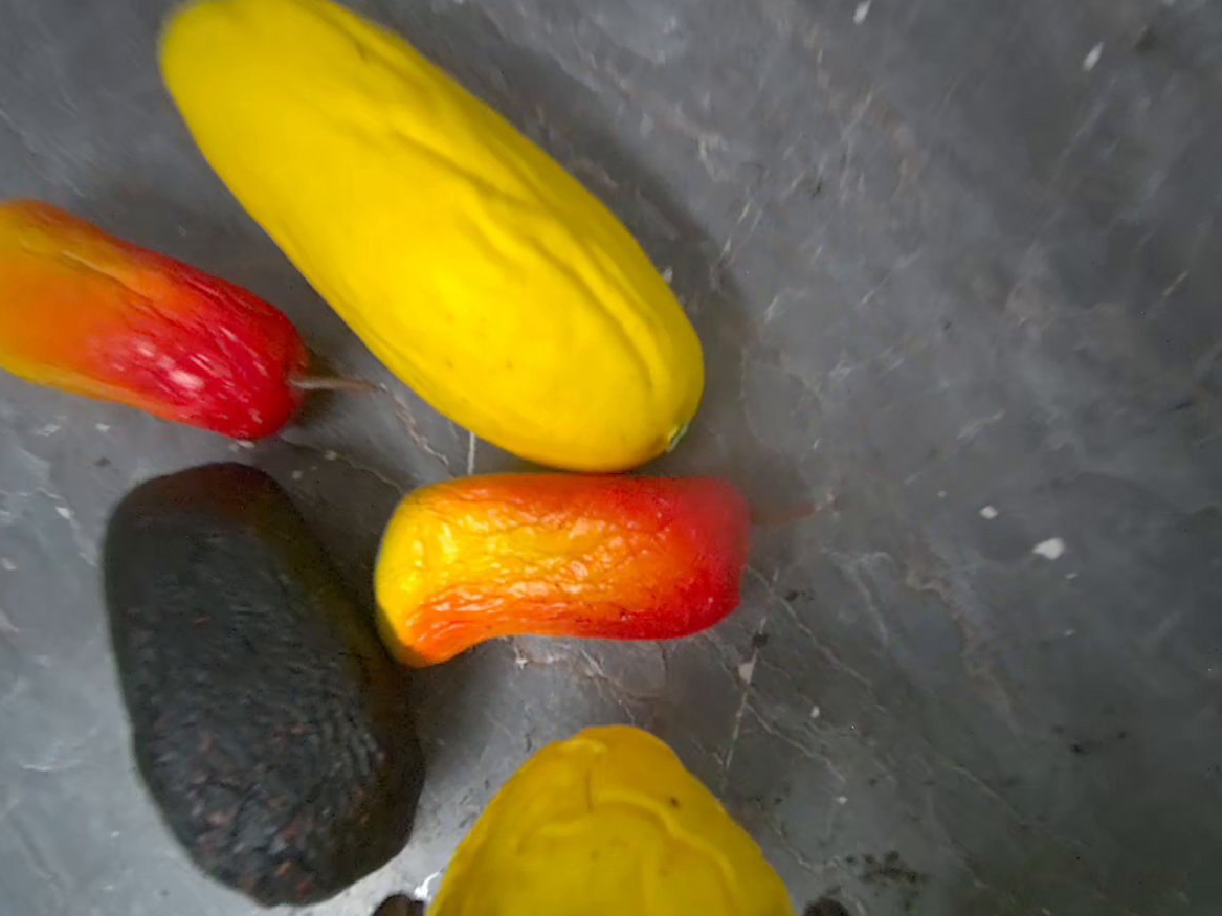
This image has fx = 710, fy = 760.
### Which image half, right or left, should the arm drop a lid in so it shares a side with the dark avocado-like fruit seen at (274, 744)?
left

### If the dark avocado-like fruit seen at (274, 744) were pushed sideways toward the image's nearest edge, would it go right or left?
left

